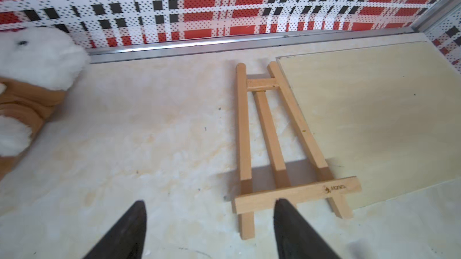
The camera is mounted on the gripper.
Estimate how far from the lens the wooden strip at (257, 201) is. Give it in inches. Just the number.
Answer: 10.2
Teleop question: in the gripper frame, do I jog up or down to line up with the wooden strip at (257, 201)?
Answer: down
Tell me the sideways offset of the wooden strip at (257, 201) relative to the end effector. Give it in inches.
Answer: right 2.5
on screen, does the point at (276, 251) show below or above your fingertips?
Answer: below
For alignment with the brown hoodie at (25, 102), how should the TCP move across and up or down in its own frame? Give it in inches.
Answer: left 9.7 and down 1.2
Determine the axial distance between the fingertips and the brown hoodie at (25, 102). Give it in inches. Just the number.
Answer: 6.7
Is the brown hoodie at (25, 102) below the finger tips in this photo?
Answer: no
